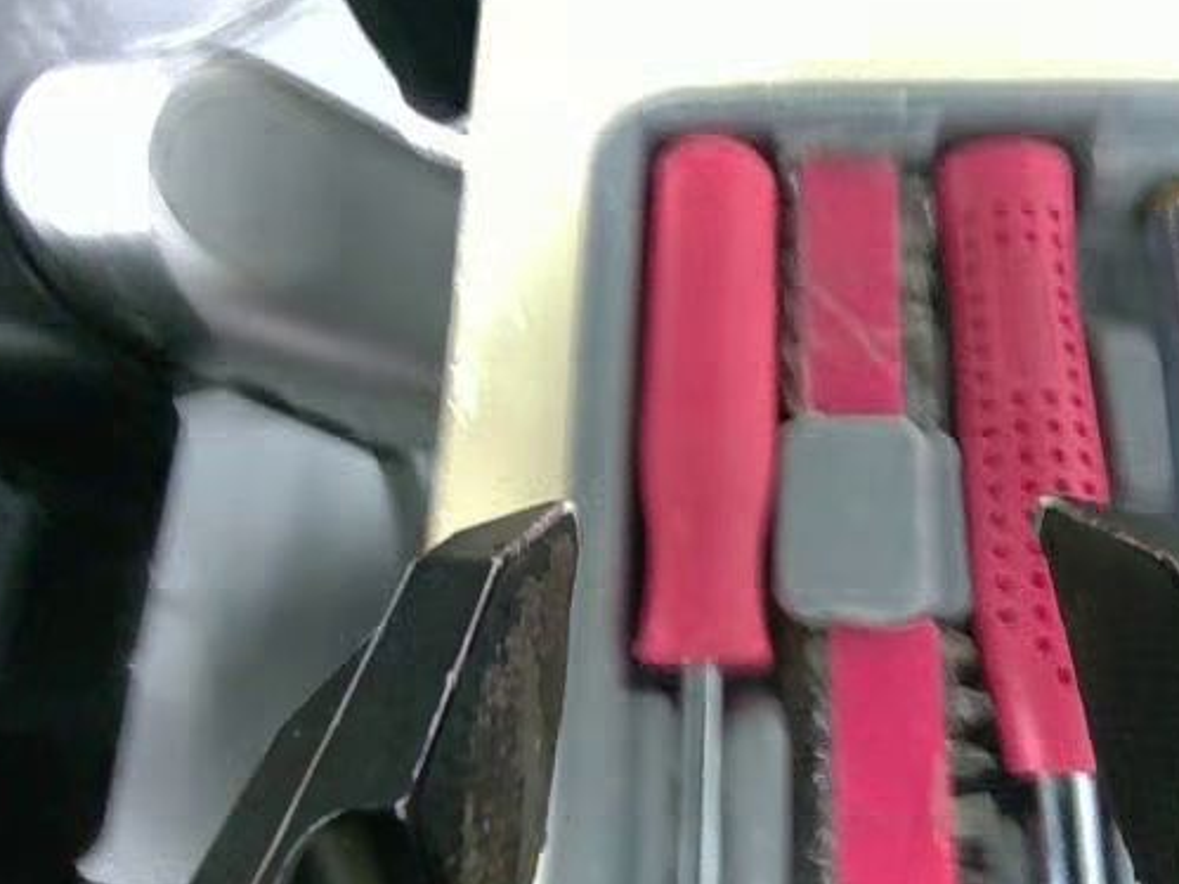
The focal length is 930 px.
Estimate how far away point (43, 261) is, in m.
0.24
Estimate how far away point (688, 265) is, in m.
0.15
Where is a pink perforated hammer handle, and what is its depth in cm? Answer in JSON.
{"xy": [1026, 410], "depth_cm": 13.8}
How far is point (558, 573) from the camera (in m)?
0.09
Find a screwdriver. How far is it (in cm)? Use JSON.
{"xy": [709, 403], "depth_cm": 14.2}
